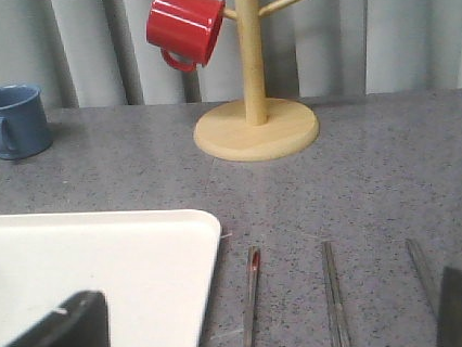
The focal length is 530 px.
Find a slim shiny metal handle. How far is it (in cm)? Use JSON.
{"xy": [254, 252], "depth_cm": 44.9}
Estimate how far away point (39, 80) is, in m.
0.743
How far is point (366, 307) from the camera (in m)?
0.388
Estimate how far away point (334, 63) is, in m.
0.710
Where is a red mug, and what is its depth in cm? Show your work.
Pixel: (184, 23)
Edge pixels: (148, 18), (216, 40)
Size in pixels = sqrt((216 - 148)**2 + (40 - 18)**2) = 71 px
True size ~ 7.3 cm
Depth = focal length * true size / size in pixels = 530 * 7.3 / 71 = 54.5 cm
